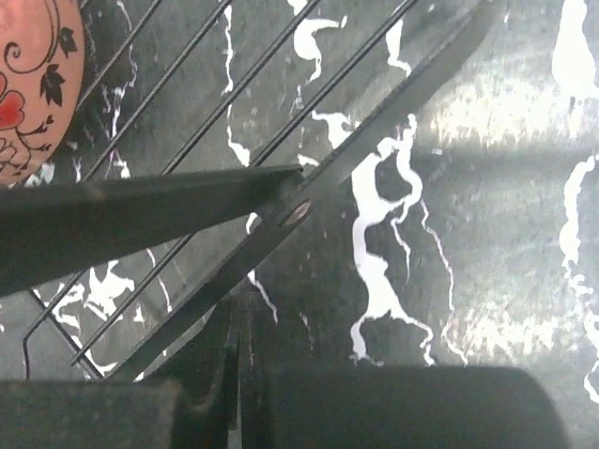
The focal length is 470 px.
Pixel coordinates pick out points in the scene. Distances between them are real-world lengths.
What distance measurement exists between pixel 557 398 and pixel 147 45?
0.540ft

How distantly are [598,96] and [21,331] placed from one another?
20.9 cm

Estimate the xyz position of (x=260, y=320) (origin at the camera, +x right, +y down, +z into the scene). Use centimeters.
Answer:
(-1.0, 2.3, 11.2)

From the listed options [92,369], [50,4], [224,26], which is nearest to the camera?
[50,4]

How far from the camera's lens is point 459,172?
13.5 cm

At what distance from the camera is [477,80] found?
0.434 feet

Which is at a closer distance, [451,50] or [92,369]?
[451,50]

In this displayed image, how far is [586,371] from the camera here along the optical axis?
0.134 meters

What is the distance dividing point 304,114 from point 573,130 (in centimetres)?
7.1

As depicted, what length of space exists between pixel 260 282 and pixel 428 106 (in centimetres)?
7.3

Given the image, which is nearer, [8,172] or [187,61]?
[8,172]

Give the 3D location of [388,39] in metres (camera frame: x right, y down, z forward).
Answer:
(0.025, -0.052, 0.136)

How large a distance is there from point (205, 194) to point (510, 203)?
3.52 inches

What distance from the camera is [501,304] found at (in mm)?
136

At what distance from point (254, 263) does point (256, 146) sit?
0.121 ft

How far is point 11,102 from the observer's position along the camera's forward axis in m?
0.114

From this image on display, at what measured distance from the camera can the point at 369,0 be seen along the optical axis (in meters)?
0.136

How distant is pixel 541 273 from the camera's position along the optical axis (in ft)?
0.438

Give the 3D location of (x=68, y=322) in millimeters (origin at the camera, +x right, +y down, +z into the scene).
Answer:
(-90, 38, 170)

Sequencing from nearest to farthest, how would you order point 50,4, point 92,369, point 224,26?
point 50,4, point 224,26, point 92,369

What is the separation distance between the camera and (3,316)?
0.581 ft

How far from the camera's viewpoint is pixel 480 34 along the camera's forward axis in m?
0.129

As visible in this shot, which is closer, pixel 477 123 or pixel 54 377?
pixel 477 123
